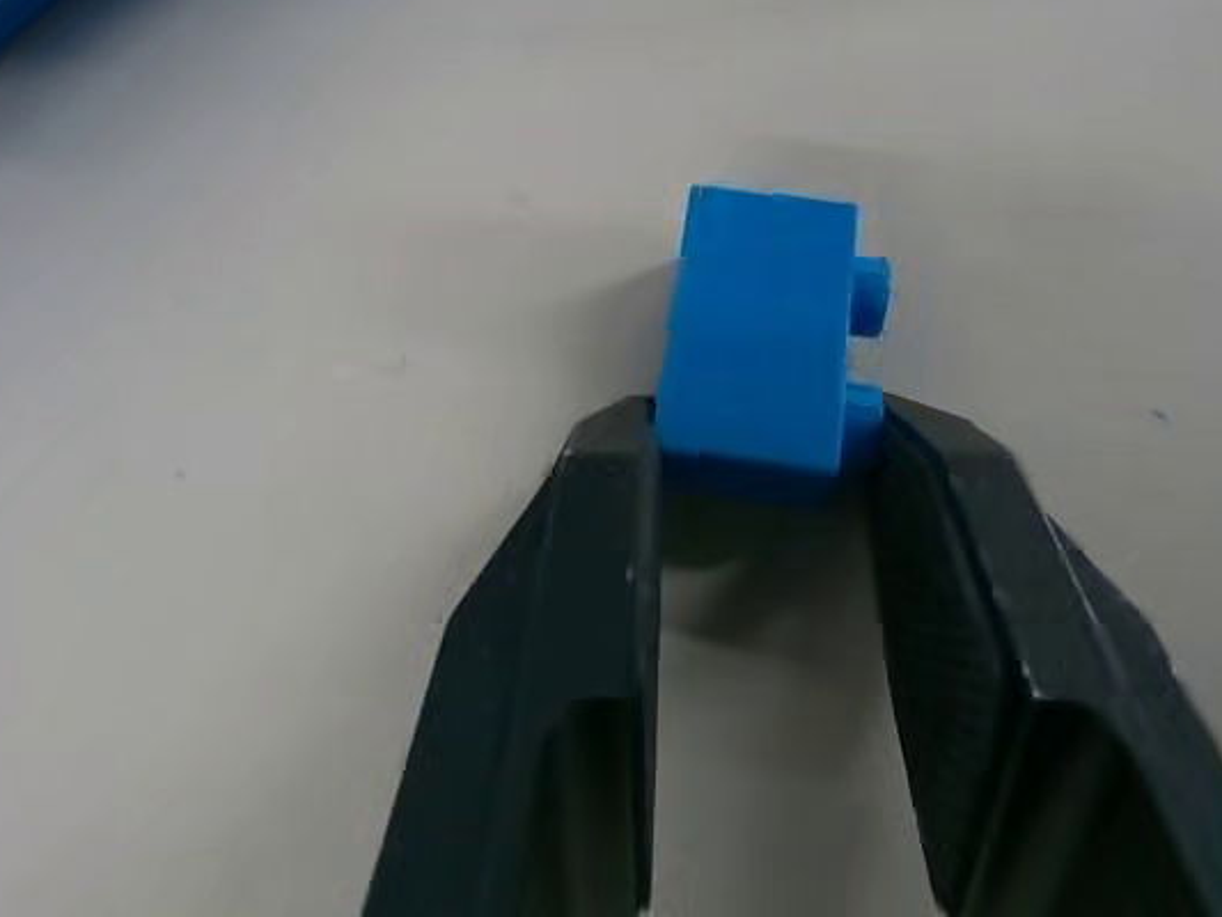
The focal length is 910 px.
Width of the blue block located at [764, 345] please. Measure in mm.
18 mm

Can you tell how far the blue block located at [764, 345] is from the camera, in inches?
3.5 in

